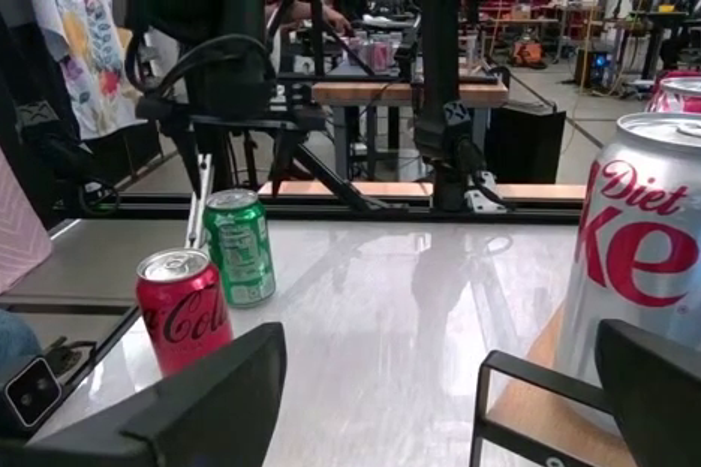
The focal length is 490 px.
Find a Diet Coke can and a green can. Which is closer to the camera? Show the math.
Diet Coke can: pixel (692, 178), depth ≈ 14.7 cm
Green can: pixel (234, 219), depth ≈ 51.1 cm
Depths: 14.7 < 51.1
Closer: Diet Coke can
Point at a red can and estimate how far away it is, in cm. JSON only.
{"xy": [177, 286], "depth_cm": 37.9}
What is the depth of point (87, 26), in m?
3.387
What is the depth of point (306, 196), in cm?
88.5
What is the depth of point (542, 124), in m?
2.840
